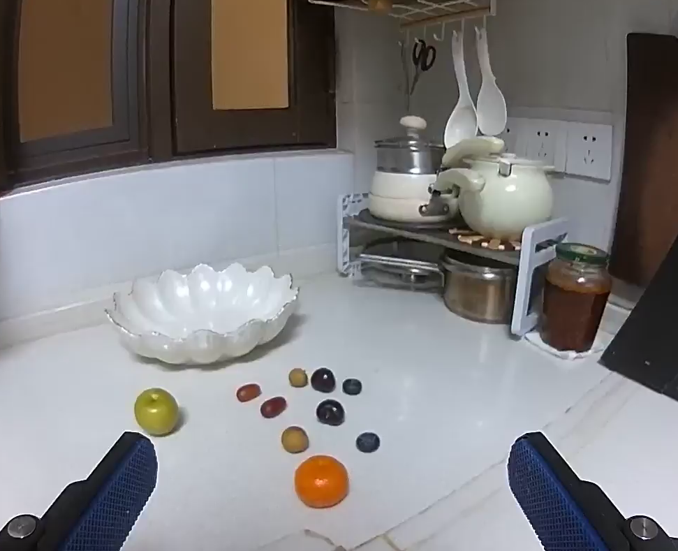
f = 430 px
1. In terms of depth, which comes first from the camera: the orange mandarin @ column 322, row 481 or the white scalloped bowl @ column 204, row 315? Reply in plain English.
Comparing the orange mandarin @ column 322, row 481 and the white scalloped bowl @ column 204, row 315, the smaller distance from the camera belongs to the orange mandarin.
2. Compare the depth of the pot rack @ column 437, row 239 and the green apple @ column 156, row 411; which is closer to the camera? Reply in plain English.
Between the pot rack @ column 437, row 239 and the green apple @ column 156, row 411, the one closer to the camera is the green apple.
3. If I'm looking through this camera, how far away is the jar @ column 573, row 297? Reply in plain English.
The camera sees the jar @ column 573, row 297 at a depth of 53 cm.
